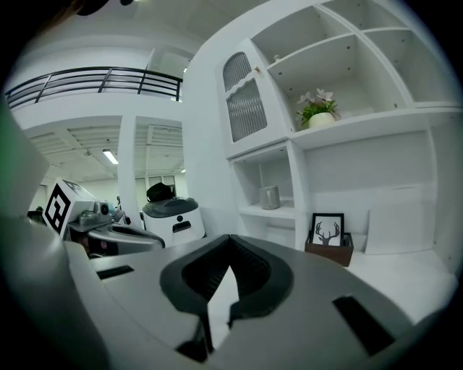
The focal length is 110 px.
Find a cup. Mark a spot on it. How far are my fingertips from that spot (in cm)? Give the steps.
Where the fingertips would meet: pixel (225, 235), depth: about 10.7 cm
Cup: pixel (270, 197), depth: about 41.9 cm
Forward = object depth - fingertip depth = 41.9 - 10.7 = 31.2 cm
Right of the fingertips: about 15.7 cm
Down from the fingertips: about 0.2 cm
Distance = sqrt(forward^2 + right^2 + down^2) = sqrt(31.2^2 + 15.7^2 + 0.2^2) = 34.9 cm
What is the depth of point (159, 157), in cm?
338.0
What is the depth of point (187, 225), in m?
0.883
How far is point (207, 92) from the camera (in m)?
1.043
